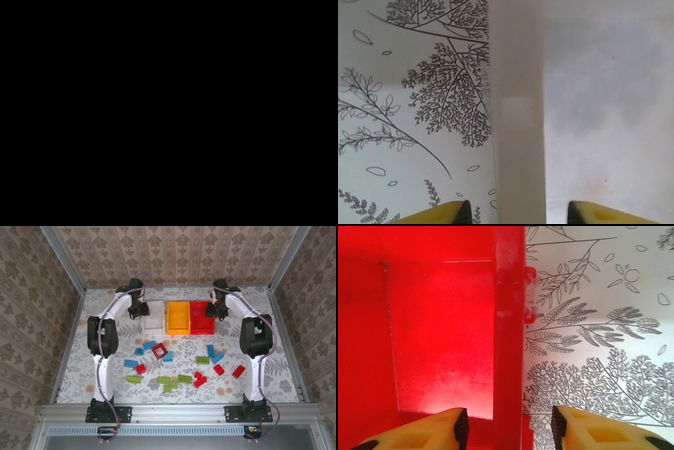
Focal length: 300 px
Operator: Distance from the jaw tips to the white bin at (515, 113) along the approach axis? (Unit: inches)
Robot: 2.1
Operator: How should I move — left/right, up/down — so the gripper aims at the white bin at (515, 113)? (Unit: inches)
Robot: 0.1 to the left, then 0.3 up
